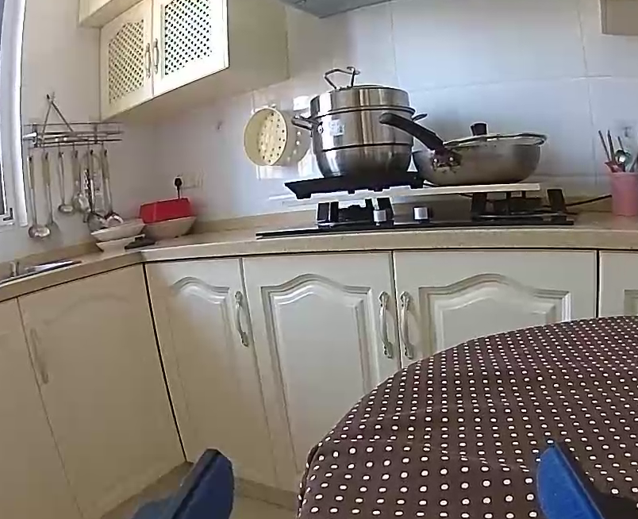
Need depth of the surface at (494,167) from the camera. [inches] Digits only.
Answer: 41.1
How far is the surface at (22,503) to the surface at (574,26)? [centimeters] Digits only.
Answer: 202.5
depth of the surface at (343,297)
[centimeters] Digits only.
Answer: 107.3
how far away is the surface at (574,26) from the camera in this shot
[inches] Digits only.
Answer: 46.6
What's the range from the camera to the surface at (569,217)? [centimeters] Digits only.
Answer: 98.1
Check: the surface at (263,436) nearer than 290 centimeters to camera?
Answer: Yes
